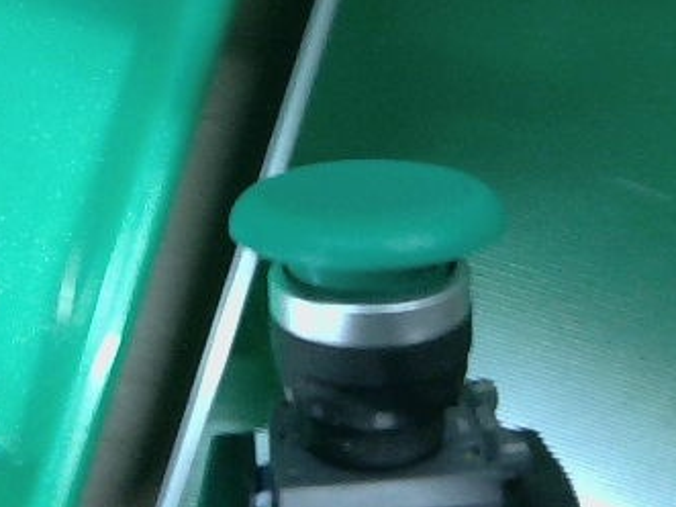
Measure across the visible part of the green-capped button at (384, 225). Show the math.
Physical size ≈ 3.9 cm
Opposite edges: (229, 225), (501, 225)
Apparent size = 501 - 229 = 272 px
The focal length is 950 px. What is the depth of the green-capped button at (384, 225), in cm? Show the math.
Distance = focal length * physical size / apparent size = 950 * 3.9 / 272 = 13.6 cm
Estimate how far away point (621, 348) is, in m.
0.196
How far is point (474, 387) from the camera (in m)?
0.149
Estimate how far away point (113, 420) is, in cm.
25.9
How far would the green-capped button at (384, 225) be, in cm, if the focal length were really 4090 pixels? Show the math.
Distance = focal length * physical size / apparent size = 4090 * 3.9 / 272 = 58.6 cm
